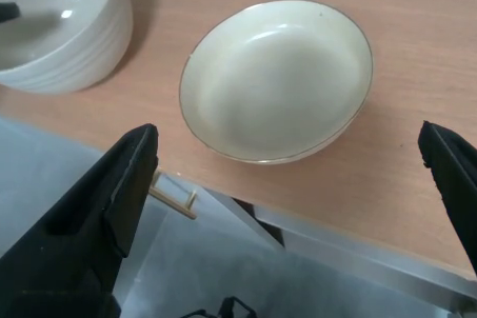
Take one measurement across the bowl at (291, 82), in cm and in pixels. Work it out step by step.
Actual span ≈ 14.8 cm
Endpoints: (180, 82), (371, 82)
Span in the image = 371 − 180 = 191 px
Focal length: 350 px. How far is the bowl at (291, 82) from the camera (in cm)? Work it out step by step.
Distance from the camera = focal length × actual span ÷ span in the image = 350 × 14.8 ÷ 191 = 27.1 cm
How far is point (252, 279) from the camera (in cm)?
95.4
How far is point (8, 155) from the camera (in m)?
0.60
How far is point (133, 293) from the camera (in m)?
1.02
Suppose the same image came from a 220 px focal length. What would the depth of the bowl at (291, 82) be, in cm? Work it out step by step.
Distance from the camera = focal length × actual span ÷ span in the image = 220 × 14.8 ÷ 191 = 17.0 cm
